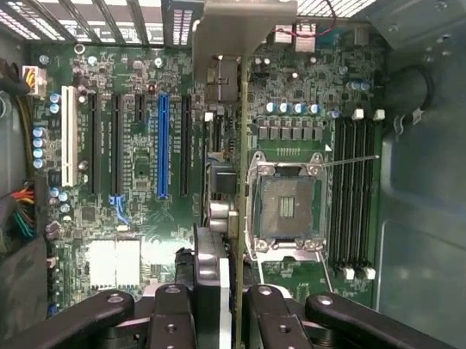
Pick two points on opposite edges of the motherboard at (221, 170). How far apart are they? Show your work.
Actual size ≈ 31.6 cm
Endpoints: (36, 175), (377, 167)
Apparent size = √((377 − 36)² + (175 − 167)²) = 341 px
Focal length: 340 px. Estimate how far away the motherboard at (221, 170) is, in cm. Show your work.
Distance from the camera = focal length × actual size ÷ apparent size = 340 × 31.6 ÷ 341 = 31.5 cm
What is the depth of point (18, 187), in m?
0.288
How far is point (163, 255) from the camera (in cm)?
31.3
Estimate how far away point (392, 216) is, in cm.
30.6
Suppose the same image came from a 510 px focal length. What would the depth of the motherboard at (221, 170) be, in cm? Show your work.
Distance from the camera = focal length × actual size ÷ apparent size = 510 × 31.6 ÷ 341 = 47.3 cm
